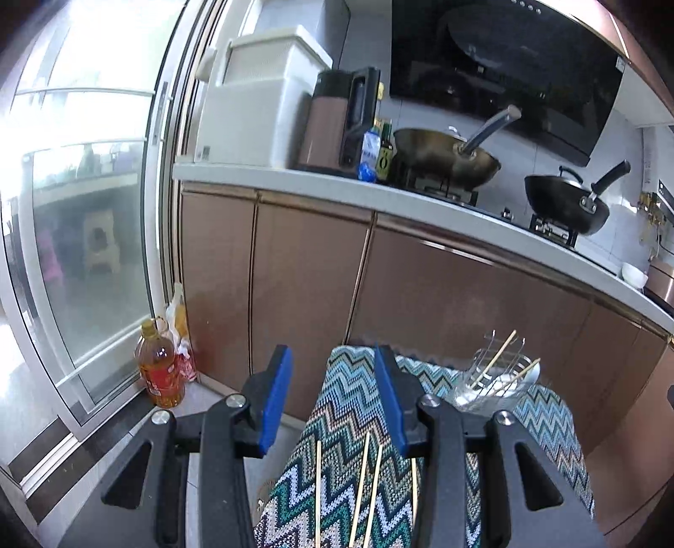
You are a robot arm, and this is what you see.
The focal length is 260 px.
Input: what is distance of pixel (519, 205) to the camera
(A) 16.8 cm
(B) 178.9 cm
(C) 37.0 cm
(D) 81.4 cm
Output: D
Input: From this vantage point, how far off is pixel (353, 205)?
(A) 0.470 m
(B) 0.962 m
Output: A
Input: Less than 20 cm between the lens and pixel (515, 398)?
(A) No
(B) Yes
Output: A
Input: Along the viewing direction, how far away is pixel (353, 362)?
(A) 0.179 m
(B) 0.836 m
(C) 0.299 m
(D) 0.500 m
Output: D
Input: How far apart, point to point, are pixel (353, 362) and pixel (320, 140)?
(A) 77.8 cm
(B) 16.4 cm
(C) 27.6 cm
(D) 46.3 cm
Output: D
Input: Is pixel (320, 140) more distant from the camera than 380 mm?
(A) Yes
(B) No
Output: A
